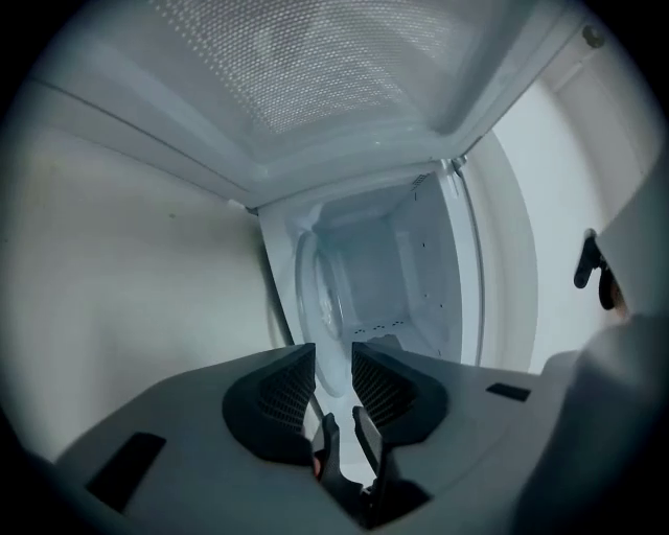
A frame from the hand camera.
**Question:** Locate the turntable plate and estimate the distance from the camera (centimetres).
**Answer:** column 322, row 297, 27.3 cm

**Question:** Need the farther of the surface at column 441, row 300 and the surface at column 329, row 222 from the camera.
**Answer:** surface at column 329, row 222

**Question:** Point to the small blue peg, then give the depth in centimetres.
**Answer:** No small blue peg in this image.

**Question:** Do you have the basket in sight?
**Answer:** Nope.

